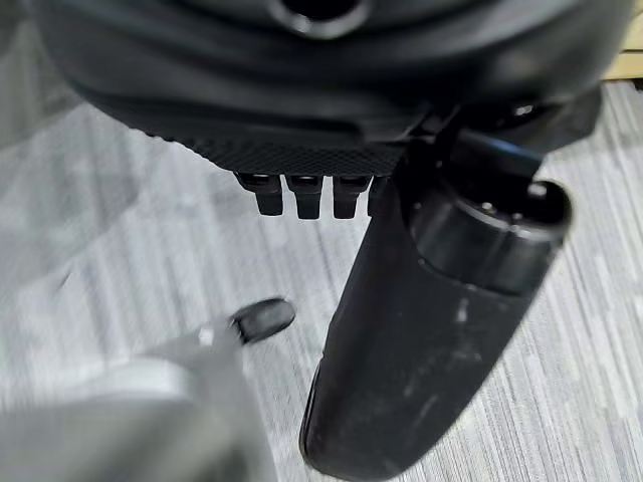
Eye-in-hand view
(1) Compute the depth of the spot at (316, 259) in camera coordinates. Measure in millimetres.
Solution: 651
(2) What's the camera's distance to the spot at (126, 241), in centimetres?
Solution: 56.3
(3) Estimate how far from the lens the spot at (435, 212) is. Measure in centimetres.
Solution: 4.8
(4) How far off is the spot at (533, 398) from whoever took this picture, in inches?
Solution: 29.3
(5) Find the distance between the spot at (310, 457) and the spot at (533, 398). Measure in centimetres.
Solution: 87.2
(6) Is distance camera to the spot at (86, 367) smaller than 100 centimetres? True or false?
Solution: True
